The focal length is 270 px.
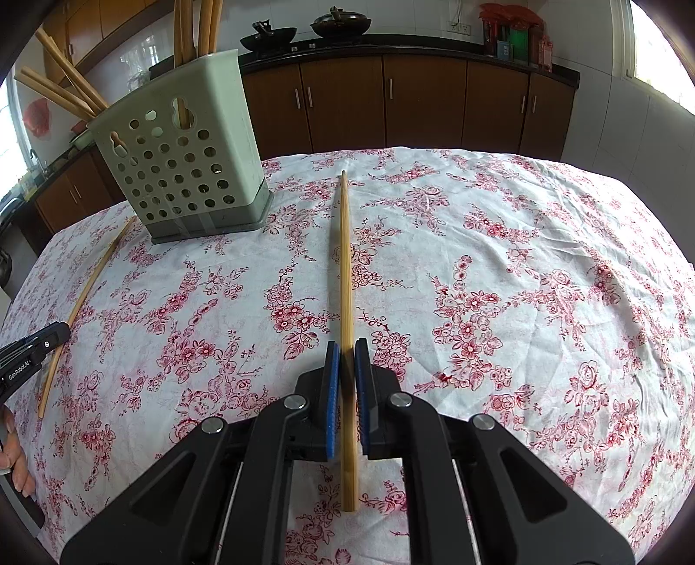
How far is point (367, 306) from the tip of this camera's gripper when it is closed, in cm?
3.4

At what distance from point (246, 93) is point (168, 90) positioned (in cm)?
124.3

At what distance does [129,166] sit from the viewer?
15.0 centimetres

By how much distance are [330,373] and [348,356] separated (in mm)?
31

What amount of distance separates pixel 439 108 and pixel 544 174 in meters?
1.112

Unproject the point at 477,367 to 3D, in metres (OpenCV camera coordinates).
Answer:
(0.066, 0.043, 0.120)

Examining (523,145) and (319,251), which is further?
(523,145)

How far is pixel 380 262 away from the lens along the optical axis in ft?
0.572

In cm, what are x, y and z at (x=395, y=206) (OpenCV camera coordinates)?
(4.0, -6.4, 21.6)

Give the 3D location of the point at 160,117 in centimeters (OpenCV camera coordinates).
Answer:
(-12.8, -11.3, 12.4)

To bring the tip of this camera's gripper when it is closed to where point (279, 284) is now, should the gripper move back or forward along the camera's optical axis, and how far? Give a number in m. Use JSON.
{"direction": "forward", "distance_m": 0.040}

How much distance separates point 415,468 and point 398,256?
141 mm

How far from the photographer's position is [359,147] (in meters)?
1.261

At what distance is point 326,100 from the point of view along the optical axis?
1.064 meters

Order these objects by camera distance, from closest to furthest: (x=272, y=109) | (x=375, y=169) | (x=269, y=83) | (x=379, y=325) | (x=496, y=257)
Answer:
(x=379, y=325) → (x=496, y=257) → (x=375, y=169) → (x=269, y=83) → (x=272, y=109)

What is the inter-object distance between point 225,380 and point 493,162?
0.348 m

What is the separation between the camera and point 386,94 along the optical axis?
104.2 cm

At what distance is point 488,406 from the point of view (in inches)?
4.15

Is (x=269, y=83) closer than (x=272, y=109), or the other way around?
(x=269, y=83)

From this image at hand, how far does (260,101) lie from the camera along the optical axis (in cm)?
103.8

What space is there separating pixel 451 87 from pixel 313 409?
56.49 inches

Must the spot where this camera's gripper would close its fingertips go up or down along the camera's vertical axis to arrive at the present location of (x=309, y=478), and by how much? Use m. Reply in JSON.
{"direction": "down", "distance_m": 0.049}

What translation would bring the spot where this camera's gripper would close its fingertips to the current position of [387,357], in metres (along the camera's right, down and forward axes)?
(0.019, 0.001, 0.001)

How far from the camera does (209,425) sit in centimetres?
6.4

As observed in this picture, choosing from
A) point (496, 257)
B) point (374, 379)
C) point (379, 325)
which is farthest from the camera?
point (496, 257)

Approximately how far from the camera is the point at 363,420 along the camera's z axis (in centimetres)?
7.5

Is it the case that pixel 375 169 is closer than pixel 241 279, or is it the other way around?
pixel 241 279
